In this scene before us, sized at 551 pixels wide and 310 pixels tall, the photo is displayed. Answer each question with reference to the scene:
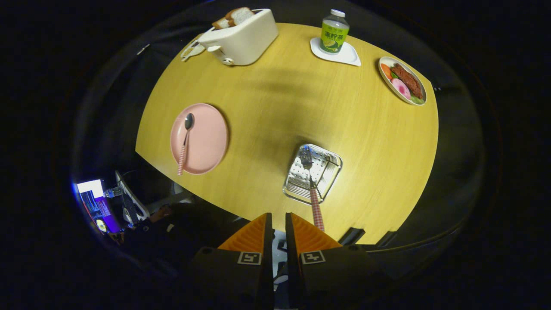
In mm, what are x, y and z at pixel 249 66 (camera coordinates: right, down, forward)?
(-83, -305, 309)

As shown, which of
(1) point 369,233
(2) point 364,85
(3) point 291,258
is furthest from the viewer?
(1) point 369,233

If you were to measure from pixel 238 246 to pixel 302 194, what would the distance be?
255mm

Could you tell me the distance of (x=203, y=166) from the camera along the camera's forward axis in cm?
35.1

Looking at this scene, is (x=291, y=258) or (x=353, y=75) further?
(x=353, y=75)

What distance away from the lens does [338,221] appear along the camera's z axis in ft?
1.032

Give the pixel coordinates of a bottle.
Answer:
[333, 31]

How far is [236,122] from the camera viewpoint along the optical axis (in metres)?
0.331

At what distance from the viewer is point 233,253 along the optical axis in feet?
0.210

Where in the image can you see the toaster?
[241, 38]

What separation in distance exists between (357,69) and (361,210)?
440 millimetres

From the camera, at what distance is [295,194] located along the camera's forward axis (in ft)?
1.057

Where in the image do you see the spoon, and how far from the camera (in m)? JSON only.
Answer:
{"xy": [185, 144], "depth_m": 0.347}

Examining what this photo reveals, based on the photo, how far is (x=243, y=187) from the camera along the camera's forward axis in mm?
346

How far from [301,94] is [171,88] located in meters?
0.502

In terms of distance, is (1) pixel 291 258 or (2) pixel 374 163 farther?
(2) pixel 374 163

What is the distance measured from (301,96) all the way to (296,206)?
30.6 cm

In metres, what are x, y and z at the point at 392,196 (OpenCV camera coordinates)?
(0.314, 0.112, 0.282)

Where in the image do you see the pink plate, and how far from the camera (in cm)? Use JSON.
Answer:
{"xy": [206, 137], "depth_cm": 34.4}

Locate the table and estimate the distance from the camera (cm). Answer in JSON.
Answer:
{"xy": [275, 99], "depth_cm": 30.9}

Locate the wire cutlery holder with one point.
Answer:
(313, 173)

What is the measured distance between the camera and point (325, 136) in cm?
30.0

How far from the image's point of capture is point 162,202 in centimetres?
87.4
